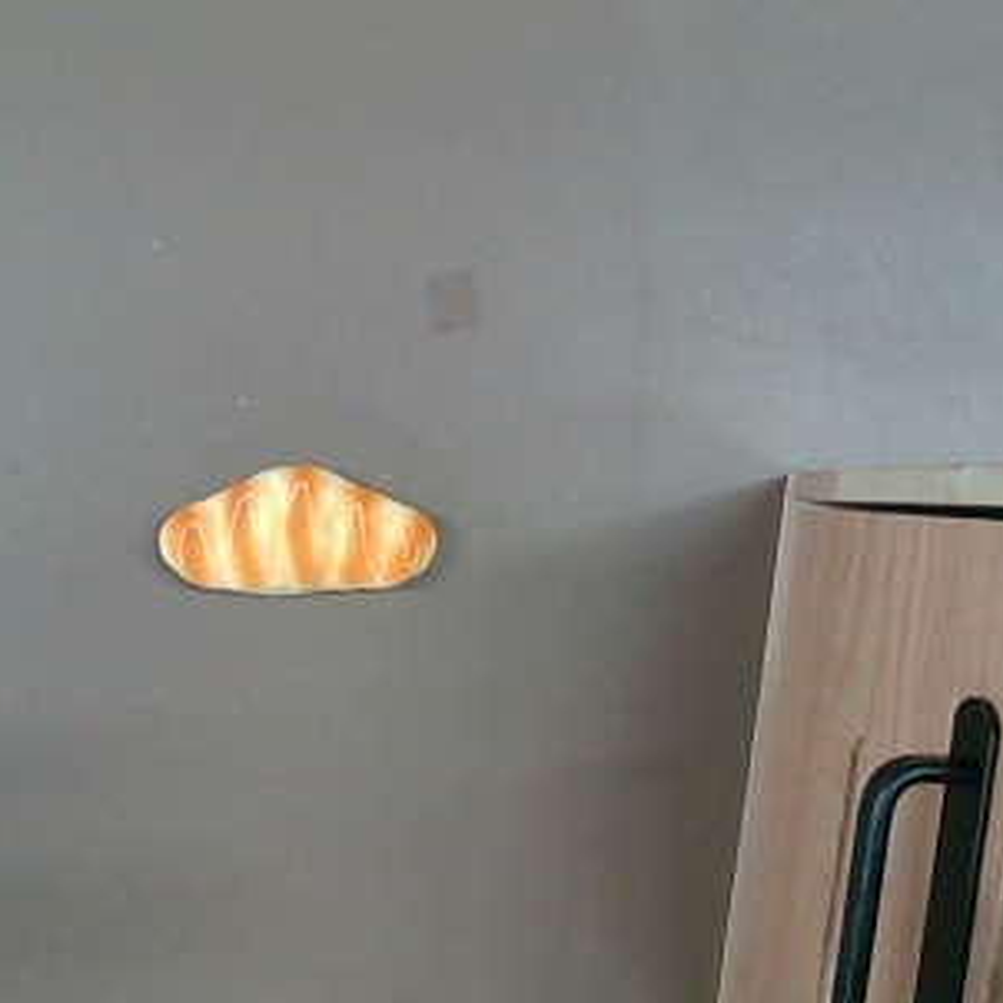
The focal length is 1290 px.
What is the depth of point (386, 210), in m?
0.650
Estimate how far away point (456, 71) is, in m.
0.645
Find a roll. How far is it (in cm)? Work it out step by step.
Pixel: (300, 533)
Opposite edges: (161, 531), (436, 531)
Size in the image = 436 - 161 = 275 px
Actual size ≈ 13.6 cm
Distance = focal length * actual size / size in the image = 1290 * 13.6 / 275 = 63.8 cm
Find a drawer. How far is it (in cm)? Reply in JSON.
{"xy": [921, 778], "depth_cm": 40.3}
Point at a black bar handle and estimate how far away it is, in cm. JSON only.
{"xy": [958, 931], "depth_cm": 40.2}
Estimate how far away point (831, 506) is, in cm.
59.7
